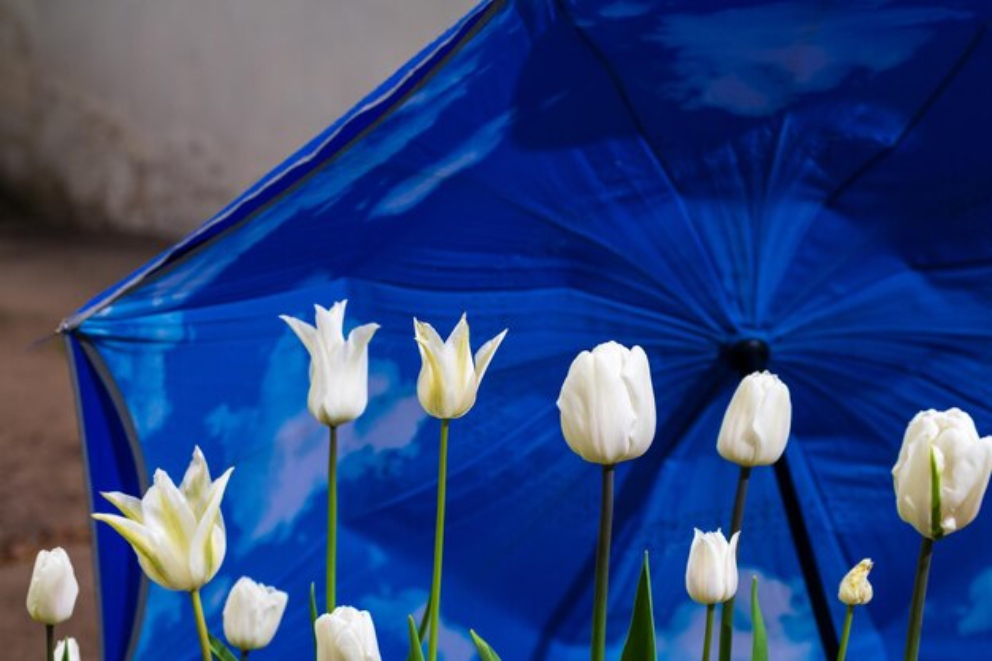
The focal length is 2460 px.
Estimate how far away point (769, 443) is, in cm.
138.8
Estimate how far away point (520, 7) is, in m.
1.692
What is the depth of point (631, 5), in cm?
175.5
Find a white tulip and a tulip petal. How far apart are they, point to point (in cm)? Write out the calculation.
White tulip: pixel (175, 527), depth: about 122.1 cm
Tulip petal: pixel (206, 534), depth: about 122.0 cm
Difference across the image: about 1.6 cm
Depth difference = 122.1 - 122.0 = 0.1 cm
Total distance = sqrt(difference across the image^2 + depth difference^2) = sqrt(1.6^2 + 0.1^2) = 1.6 cm
